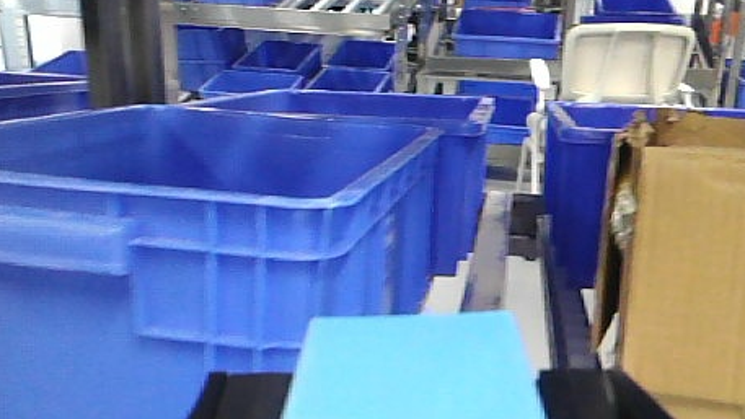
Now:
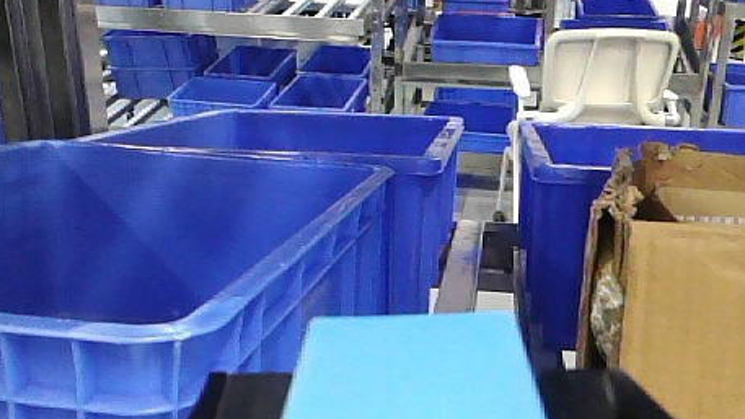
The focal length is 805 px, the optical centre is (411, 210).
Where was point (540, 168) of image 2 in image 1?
[567, 130]
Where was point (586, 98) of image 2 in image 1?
[604, 90]
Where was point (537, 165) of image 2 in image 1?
[564, 128]
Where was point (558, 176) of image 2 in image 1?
[583, 137]
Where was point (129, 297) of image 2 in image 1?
hidden
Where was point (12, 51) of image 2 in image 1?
[100, 36]
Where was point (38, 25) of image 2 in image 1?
[129, 9]
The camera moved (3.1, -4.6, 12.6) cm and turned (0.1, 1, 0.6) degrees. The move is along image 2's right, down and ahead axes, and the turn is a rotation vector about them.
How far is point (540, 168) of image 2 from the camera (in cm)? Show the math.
Same point in image 1: (567, 130)
Lens distortion: small
Corrected for the turn = (567, 130) rotated by (-0.1, -1, -0.6) degrees = (552, 130)
Shift in y = 130 - 168 = -38 px
Pixels from centre = 130 - 210 = -80 px
Depth = (focal length × move down - pixels from centre × move ahead) / shift = (805 × (-4.6) - (-80) × 12.6) / (-38) = (-3703 - (-1008)) / (-38) = -2695 / (-38) = 70.9 cm
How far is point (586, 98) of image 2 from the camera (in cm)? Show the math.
Same point in image 1: (604, 90)
Lens distortion: small
Corrected for the turn = (604, 90) rotated by (-0.1, -1, -0.6) degrees = (588, 90)
Shift in y = 90 - 98 = -8 px, too small to triangulate
Depth by eye ≈ 224.1 cm
